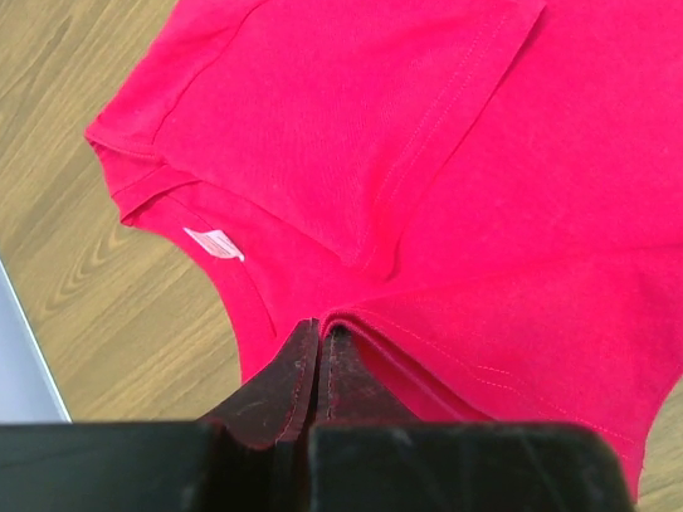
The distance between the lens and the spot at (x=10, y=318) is 42.6 centimetres.
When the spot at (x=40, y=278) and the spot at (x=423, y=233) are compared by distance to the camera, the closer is the spot at (x=423, y=233).
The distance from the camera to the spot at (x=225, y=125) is 30.4 centimetres.
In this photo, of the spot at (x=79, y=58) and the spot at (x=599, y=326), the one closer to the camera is the spot at (x=599, y=326).
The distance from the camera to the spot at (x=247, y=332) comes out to 30.4 centimetres.
